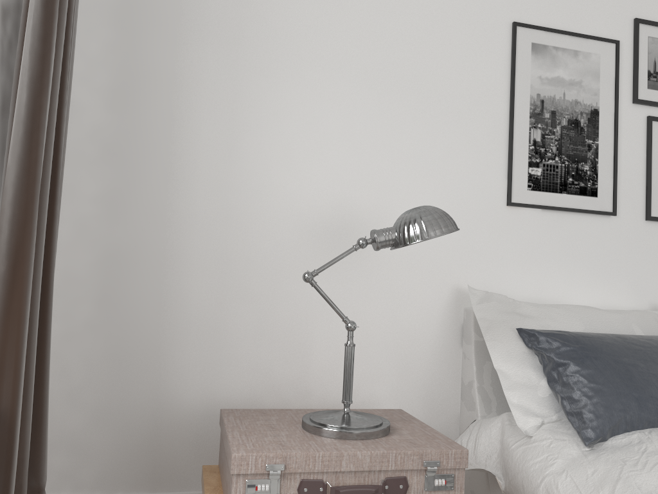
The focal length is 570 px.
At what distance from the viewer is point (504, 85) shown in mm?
2474

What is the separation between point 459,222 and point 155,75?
4.37 ft

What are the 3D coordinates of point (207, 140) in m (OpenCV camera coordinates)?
(-0.46, -0.40, 2.15)

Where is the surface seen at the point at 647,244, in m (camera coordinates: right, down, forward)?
(1.46, -0.01, 2.61)

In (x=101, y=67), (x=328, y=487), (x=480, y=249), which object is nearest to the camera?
(x=328, y=487)

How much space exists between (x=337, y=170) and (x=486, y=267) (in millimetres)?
756

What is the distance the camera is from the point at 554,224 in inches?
98.3

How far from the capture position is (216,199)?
215 centimetres

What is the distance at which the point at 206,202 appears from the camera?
2.14 m

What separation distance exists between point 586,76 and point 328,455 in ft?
6.77

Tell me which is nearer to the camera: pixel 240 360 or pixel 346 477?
pixel 346 477

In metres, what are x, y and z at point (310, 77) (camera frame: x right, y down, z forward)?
(-0.07, -0.67, 2.27)

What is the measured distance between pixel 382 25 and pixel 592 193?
1.19 metres

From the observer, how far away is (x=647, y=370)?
1.85 m

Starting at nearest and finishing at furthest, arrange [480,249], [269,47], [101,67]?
[101,67] < [269,47] < [480,249]

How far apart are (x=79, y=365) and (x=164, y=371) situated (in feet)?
0.95

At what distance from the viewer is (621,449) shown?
1.64 metres

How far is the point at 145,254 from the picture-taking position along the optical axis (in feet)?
6.82

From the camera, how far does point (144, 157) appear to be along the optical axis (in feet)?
6.88

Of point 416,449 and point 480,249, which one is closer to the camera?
point 416,449

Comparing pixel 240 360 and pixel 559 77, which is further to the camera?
pixel 559 77

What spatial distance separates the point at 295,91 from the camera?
2248 mm

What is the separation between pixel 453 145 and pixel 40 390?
5.78ft
